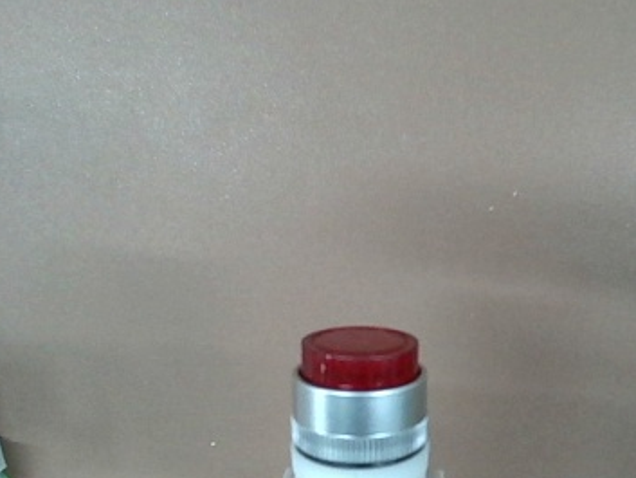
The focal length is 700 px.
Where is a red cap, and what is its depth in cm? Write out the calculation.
Pixel: (345, 358)
Opposite edges: (301, 358), (417, 358)
Size in the image = 417 - 301 = 116 px
Real size ≈ 2.3 cm
Distance from the camera = focal length · real size / size in the image = 700 · 2.3 / 116 = 13.9 cm
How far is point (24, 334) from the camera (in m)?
0.258
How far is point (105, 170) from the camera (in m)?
0.244
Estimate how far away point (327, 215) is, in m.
0.250
